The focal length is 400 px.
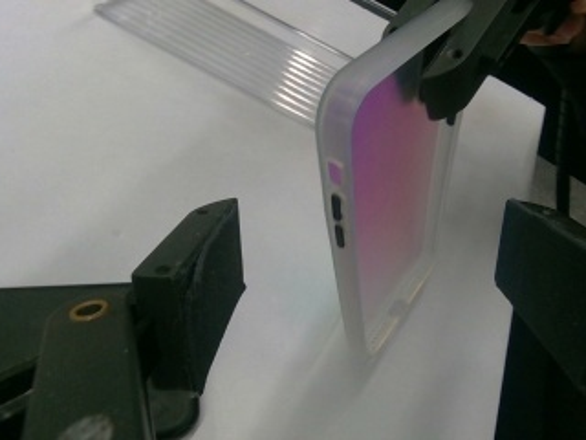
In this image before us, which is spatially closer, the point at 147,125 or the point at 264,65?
the point at 147,125

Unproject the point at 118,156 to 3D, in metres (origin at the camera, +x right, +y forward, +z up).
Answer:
(-0.114, 0.272, 0.042)

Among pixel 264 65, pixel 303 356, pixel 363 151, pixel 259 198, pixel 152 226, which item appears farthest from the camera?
pixel 264 65

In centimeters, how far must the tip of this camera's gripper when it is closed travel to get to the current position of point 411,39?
5.6

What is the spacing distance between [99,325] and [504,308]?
0.280 meters

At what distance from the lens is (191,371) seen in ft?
0.251

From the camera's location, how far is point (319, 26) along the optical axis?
418 millimetres

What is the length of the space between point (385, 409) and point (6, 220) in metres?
0.233

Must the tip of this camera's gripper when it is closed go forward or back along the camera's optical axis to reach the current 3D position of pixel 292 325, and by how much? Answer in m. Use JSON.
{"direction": "forward", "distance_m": 0.122}

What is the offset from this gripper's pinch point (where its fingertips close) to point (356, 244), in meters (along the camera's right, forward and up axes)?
(0.001, 0.019, -0.006)

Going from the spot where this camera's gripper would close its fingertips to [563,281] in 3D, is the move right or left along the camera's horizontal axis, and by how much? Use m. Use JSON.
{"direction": "right", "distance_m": 0.034}

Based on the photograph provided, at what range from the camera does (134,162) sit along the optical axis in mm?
273

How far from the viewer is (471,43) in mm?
109

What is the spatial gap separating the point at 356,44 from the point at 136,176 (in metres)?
0.275

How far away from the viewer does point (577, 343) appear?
7.0 cm

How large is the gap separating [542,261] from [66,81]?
0.324 metres

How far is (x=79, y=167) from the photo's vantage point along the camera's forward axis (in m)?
0.262

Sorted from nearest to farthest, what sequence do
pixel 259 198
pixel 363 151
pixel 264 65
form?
1. pixel 363 151
2. pixel 259 198
3. pixel 264 65

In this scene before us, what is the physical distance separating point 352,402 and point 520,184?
0.267 meters

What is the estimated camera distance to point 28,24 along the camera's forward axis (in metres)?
0.321

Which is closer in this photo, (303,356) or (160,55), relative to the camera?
(303,356)

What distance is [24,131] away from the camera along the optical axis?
26.8cm

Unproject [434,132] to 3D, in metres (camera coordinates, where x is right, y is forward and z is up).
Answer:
(0.059, 0.159, 0.036)

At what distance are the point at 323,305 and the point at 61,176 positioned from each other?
0.178 meters

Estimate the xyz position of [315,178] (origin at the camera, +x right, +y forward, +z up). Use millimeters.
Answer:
(18, 301, 31)

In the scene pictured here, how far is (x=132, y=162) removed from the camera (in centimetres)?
27.2
